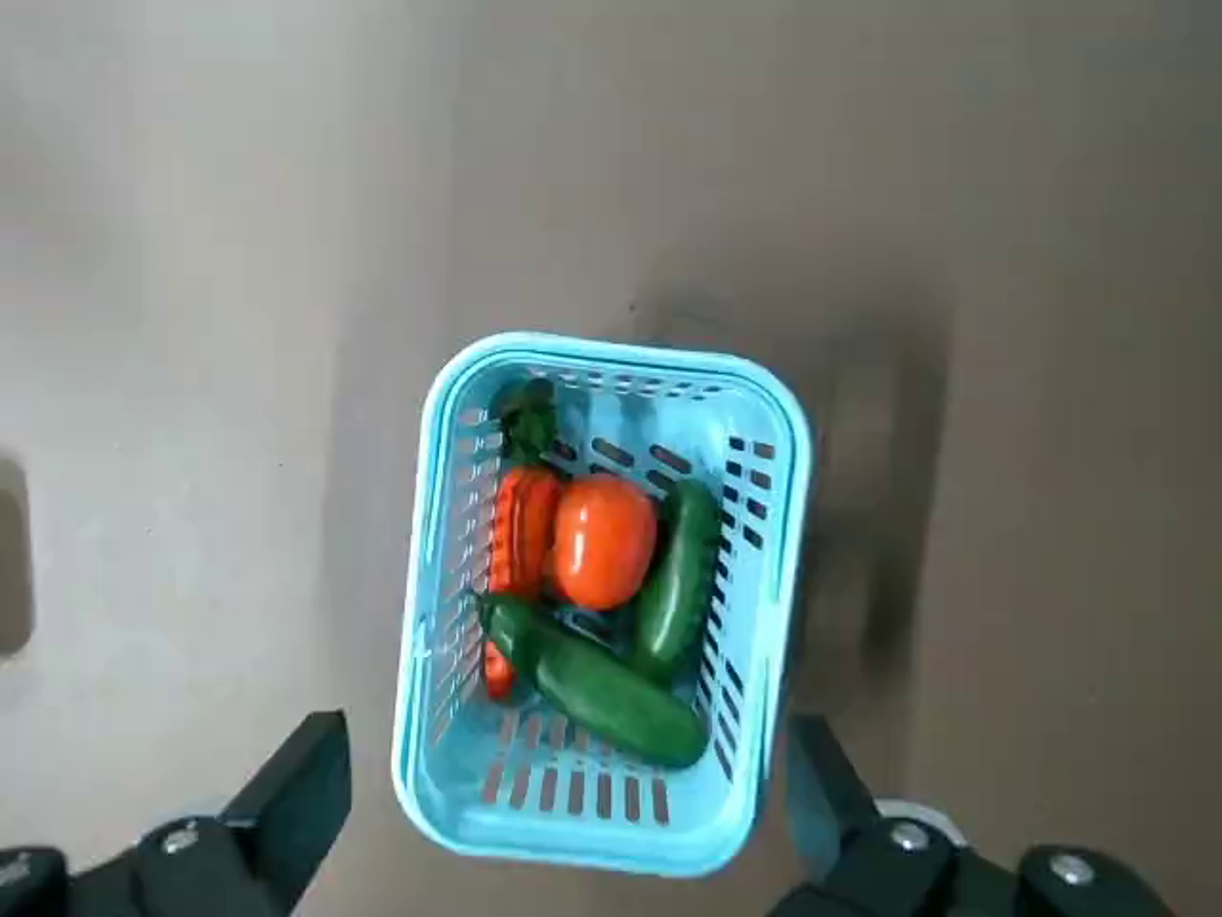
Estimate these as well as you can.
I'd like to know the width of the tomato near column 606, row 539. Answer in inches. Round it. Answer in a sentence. In reality, the tomato near column 606, row 539 is 3 inches wide.
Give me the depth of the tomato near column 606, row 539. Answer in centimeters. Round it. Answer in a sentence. The distance between the lens and the tomato near column 606, row 539 is 46 centimeters.
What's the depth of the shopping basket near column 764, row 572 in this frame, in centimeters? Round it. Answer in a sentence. The estimated depth of the shopping basket near column 764, row 572 from the camera is 40 centimeters.
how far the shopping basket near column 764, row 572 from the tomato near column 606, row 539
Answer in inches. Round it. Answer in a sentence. A straight line from the shopping basket near column 764, row 572 to the tomato near column 606, row 539 would be 4 inches long.
